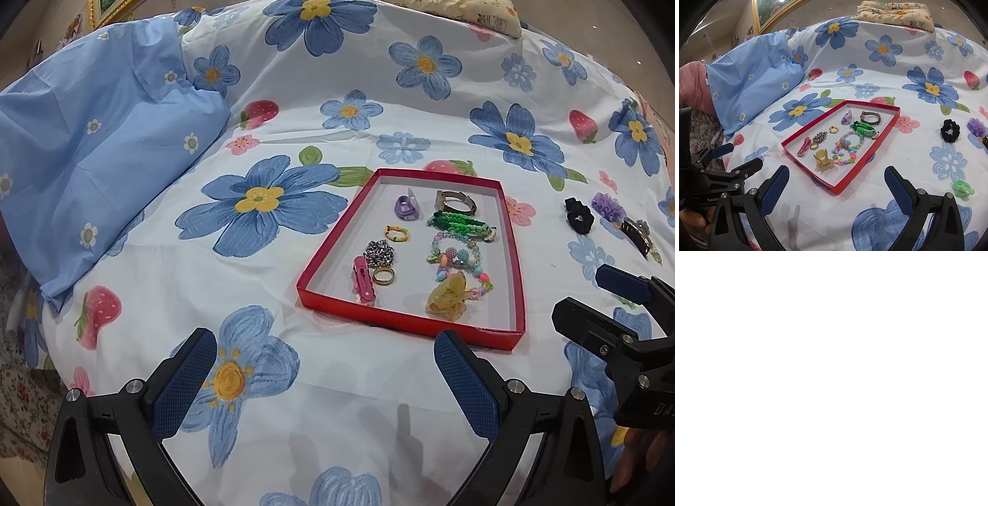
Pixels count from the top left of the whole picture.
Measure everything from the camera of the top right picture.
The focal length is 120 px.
d_depth(the spot at <813, 76>, the shallow red tray at <810, 172>): 49.6 cm
deeper of the spot at <901, 159> and the spot at <866, 125>: the spot at <866, 125>
dist the shallow red tray at <810, 172> to the spot at <813, 76>: 66.3 cm
relative depth the spot at <857, 71> wrt the spot at <752, 193>: 49.2 cm
